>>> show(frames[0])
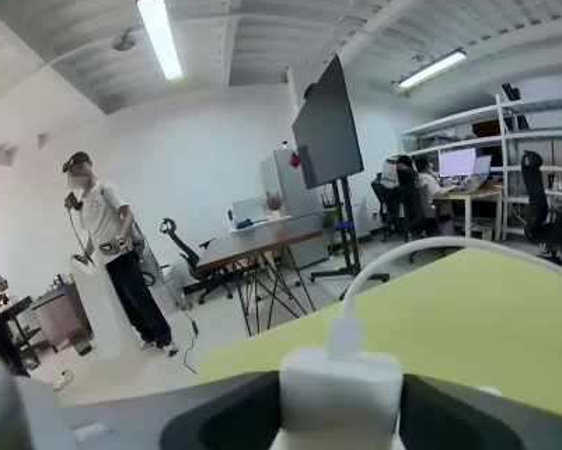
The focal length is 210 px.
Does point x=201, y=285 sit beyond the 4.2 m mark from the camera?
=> no
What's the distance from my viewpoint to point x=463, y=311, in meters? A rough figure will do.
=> ~0.2 m
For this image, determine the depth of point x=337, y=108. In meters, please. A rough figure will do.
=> ~1.2 m
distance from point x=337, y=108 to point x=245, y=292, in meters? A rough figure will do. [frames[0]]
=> ~2.1 m
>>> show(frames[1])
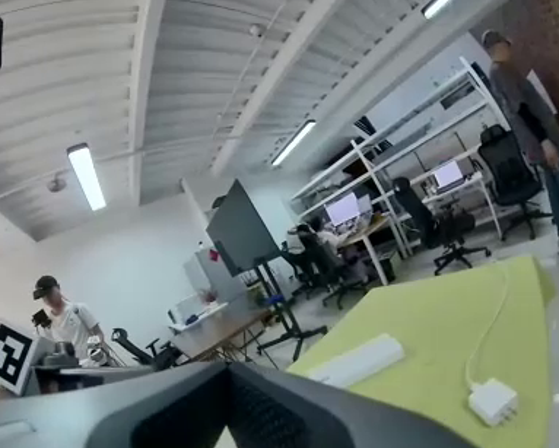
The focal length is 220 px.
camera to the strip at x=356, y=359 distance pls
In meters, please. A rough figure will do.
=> ~0.5 m
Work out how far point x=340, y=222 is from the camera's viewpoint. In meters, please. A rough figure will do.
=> ~3.7 m
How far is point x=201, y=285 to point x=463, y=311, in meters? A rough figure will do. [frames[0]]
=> ~3.1 m
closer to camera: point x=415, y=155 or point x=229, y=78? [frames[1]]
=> point x=229, y=78
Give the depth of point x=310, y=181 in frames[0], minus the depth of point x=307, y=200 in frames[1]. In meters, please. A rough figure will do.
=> -3.1 m
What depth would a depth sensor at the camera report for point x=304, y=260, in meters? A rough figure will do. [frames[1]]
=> ~3.4 m
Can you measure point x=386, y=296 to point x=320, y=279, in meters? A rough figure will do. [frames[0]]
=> ~2.0 m
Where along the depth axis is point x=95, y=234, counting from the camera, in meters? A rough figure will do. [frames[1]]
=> ~2.5 m
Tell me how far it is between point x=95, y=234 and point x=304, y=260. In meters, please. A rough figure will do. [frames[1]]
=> ~3.2 m
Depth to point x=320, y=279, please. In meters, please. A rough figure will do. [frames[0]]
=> ~2.2 m
